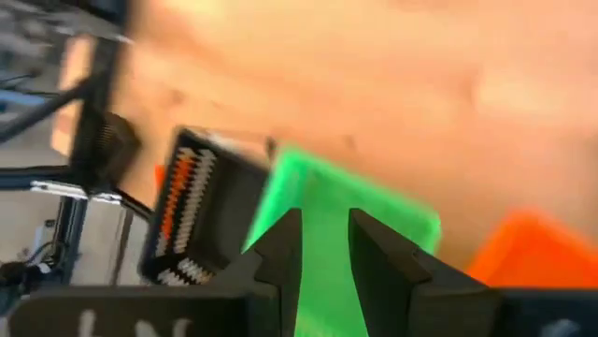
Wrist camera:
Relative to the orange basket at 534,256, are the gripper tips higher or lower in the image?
Higher.

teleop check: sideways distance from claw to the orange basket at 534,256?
Right by 241 millimeters.

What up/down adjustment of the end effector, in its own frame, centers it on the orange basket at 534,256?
Down by 143 millimeters.

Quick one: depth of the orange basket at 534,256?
About 314 millimeters.

